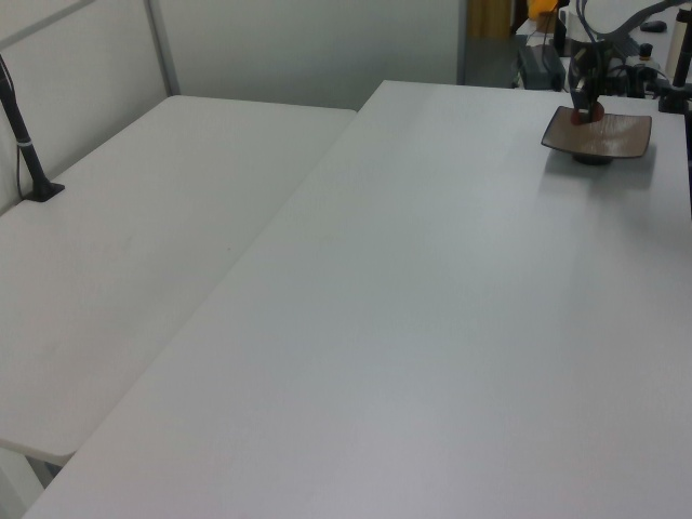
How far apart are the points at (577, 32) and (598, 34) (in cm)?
13.3
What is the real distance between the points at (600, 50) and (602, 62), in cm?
2.6
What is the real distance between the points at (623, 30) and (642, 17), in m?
0.036
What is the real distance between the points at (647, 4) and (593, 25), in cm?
8.9
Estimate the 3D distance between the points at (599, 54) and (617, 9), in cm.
19.6
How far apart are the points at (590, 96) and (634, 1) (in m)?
0.293
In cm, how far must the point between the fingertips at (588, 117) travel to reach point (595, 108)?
2.1
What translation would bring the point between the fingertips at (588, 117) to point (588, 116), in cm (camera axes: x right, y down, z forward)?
-0.9, 0.3, -2.4
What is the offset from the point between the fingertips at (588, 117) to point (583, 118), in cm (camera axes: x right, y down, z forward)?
-1.8, 0.6, -1.9
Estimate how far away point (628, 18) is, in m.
1.037
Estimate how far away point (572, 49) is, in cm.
125.1
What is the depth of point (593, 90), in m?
1.286
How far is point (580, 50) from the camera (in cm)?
123.2
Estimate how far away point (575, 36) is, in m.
1.214
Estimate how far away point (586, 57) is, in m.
1.234
